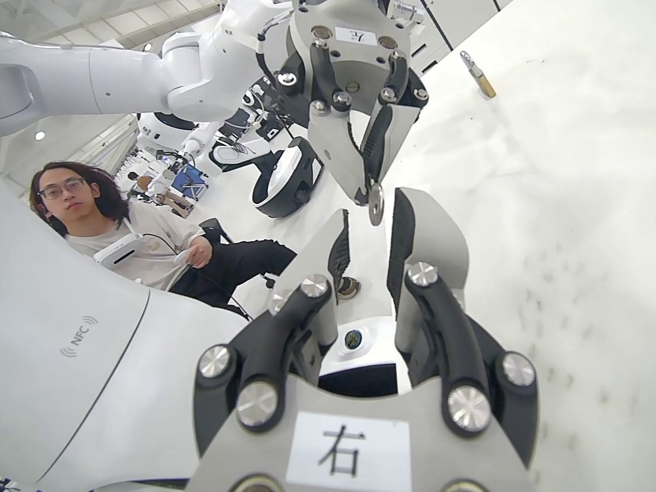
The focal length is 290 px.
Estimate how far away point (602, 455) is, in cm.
12.4
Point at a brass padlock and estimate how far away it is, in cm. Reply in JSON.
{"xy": [481, 77], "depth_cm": 35.9}
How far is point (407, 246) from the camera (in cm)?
9.9
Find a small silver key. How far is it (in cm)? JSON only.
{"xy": [377, 206], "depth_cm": 13.5}
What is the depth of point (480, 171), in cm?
30.3
